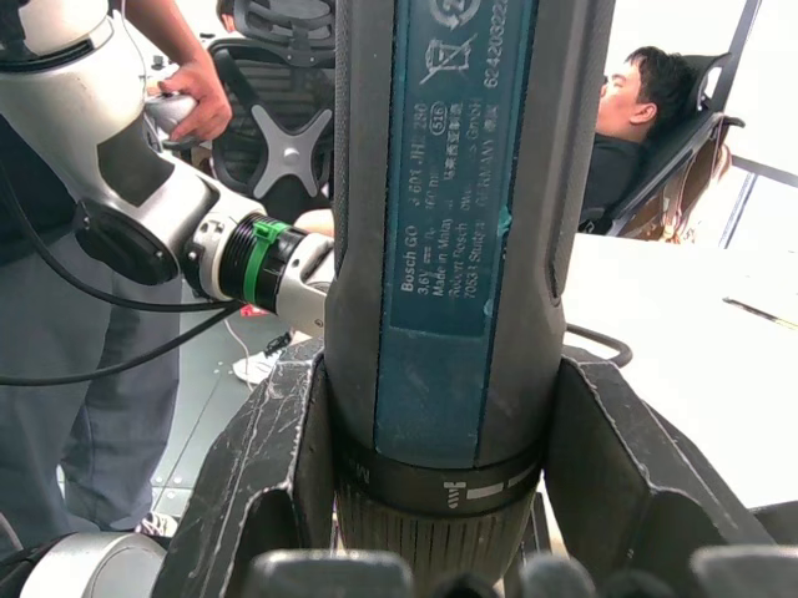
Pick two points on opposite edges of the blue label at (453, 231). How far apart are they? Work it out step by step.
Actual size ≈ 1.5 cm
Endpoints: (389, 228), (505, 234)
Size in the image = √((505 − 389)² + (234 − 228)²) = 116 px
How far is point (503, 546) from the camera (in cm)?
8.4
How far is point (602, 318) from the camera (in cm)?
44.9
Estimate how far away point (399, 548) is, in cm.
8.0
